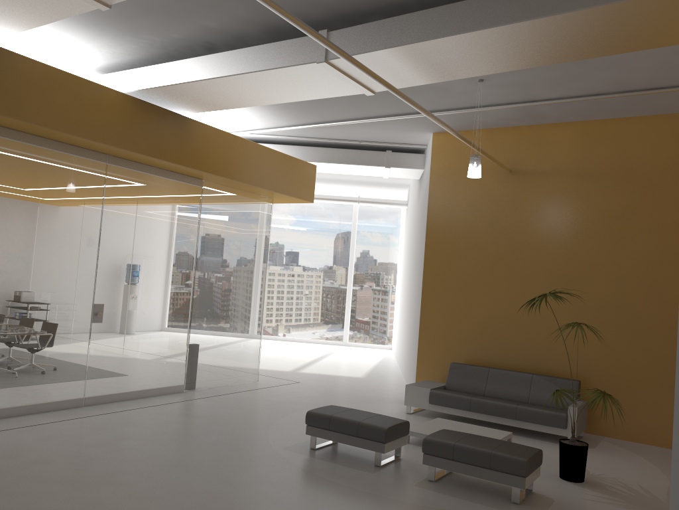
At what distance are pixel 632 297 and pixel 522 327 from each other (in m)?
1.58

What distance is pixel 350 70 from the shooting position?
238 inches

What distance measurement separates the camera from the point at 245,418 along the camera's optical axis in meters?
7.63

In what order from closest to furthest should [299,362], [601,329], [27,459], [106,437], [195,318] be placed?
[27,459], [106,437], [601,329], [195,318], [299,362]

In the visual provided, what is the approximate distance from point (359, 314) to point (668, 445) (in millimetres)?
10841

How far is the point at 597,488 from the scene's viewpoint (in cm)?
583

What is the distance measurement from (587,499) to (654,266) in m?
3.85

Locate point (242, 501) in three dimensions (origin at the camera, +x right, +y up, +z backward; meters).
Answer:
(-0.79, -2.00, -4.76)

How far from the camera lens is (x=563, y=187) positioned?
875 cm

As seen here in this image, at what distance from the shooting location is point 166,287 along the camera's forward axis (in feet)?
28.4

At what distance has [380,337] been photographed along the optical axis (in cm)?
1783

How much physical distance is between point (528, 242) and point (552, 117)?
6.14 ft

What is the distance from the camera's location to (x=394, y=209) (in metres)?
18.0

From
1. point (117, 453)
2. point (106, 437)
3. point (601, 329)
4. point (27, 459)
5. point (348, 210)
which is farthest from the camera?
point (348, 210)

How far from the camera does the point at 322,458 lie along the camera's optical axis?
6.12 metres

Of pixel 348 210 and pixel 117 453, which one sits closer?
pixel 117 453

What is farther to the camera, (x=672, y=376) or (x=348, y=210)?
(x=348, y=210)

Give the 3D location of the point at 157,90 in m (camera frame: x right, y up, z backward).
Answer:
(-2.26, 2.04, -7.32)

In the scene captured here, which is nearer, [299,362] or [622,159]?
[622,159]

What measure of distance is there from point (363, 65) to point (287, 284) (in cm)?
1309

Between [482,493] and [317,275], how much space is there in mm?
12830

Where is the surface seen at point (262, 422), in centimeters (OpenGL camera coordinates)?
(-98, -212, -749)

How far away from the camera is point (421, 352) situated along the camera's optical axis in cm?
974
